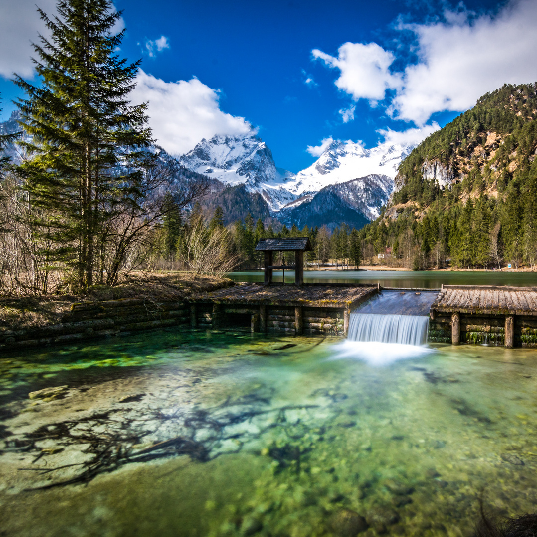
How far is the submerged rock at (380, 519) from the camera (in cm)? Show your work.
Edge pixels: (367, 511), (386, 529)
Real size ≈ 29.9 cm
Apparent size = √((386 - 367)² + (529 - 511)²) = 26 px
Focal length ≈ 330 px
Depth = focal length × real size / apparent size = 330 × 29.9 / 26 = 379.5 cm
